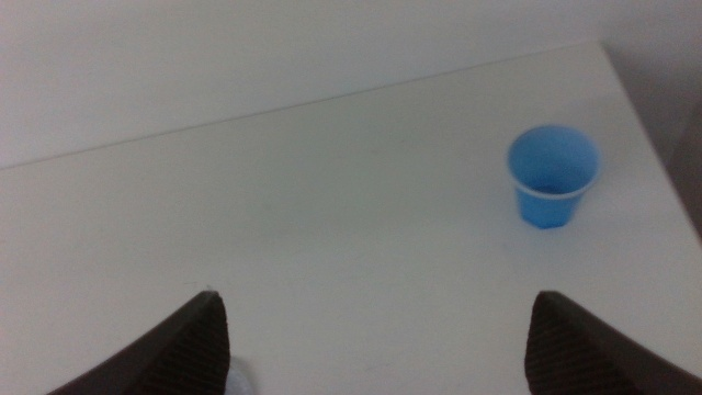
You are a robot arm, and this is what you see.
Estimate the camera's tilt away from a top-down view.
around 36 degrees

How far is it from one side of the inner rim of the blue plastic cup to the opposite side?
around 59 millimetres

